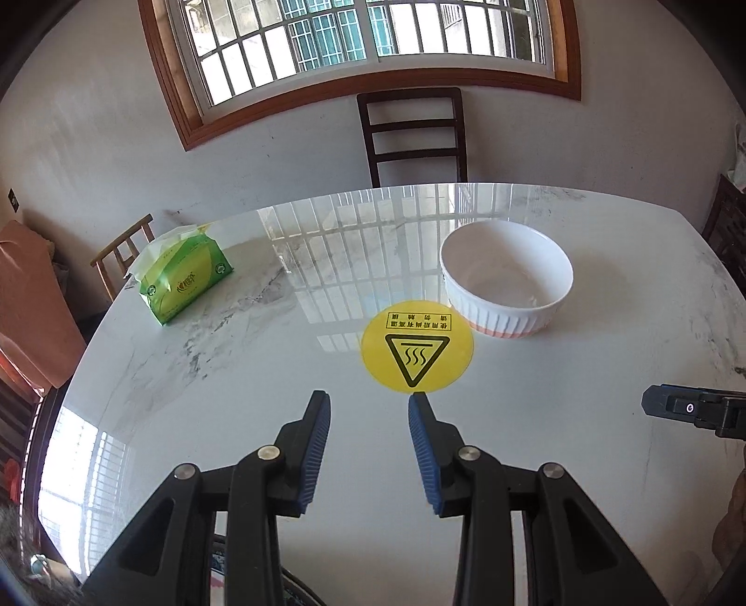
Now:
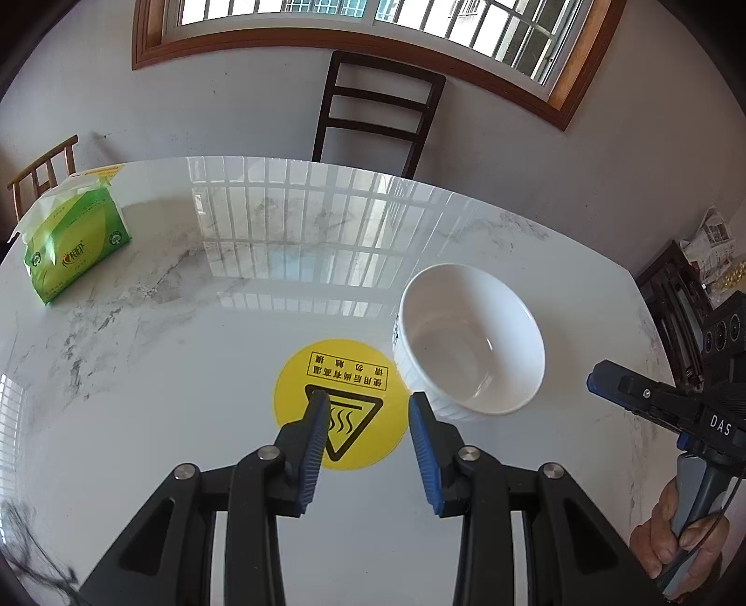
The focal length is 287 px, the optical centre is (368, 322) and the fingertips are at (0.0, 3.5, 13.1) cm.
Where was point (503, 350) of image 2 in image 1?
[539, 277]
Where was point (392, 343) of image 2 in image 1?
[447, 293]
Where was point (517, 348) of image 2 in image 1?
[549, 272]
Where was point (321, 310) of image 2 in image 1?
[393, 285]
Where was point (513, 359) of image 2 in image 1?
[548, 281]
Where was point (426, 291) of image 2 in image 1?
[462, 246]
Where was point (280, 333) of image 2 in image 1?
[364, 305]
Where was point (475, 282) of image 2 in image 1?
[503, 230]
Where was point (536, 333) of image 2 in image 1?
[563, 257]
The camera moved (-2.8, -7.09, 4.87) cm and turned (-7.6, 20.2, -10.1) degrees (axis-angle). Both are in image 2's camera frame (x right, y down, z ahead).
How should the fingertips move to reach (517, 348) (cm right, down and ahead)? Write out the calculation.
Same point in image 1: (549, 272)
Lens distortion: significant, but it mostly cancels in the depth
Without the rotation = (549, 272) rotated by (7.6, -20.2, 10.1) degrees = (440, 262)
Disparity in y = 262 − 348 = -86 px
Pixels from centre = 262 − 322 = -60 px
Depth = (focal length × move down − pixels from centre × move ahead) ÷ disparity = (287 × (-7.09) − (-60) × 4.87) ÷ (-86) = (-2034.83 − (-292.2)) ÷ (-86) = -1742.63 ÷ (-86) = 20.3 cm
Right of the camera ≈ 11.7 cm
Down from the camera ≈ 2.0 cm
From the fingertips = (right, down, depth) − fingertips = (11.7, 2.0, 20.3) − (0.0, 3.5, 13.1) = (11.7, -1.5, 7.2) cm
Is that point where the fingertips would close? no
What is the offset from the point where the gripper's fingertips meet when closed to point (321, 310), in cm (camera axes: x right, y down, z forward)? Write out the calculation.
Same point in image 1: (393, 285)
Lens distortion: small
Without the rotation = (393, 285) rotated by (7.6, -20.2, 10.1) degrees = (300, 240)
Disparity in y = 240 − 310 = -70 px
Pixels from centre = 240 − 322 = -82 px
Depth = (focal length × move down − pixels from centre × move ahead) ÷ disparity = (287 × (-7.09) − (-82) × 4.87) ÷ (-70) = (-2034.83 − (-399.34)) ÷ (-70) = -1635.49 ÷ (-70) = 23.4 cm
Right of the camera = (x − centre x) × depth ÷ focal length = (321 − 368) × 23.4 ÷ 287 = -3.8 cm
Down from the camera = (y − centre y) × depth ÷ focal length = (310 − 322) × 23.4 ÷ 287 = -1.0 cm
From the fingertips = (right, down, depth) − fingertips = (-3.8, -1.0, 23.4) − (0.0, 3.5, 13.1) = (-3.8, -4.5, 10.3) cm
Is that point where the fingertips would close? no
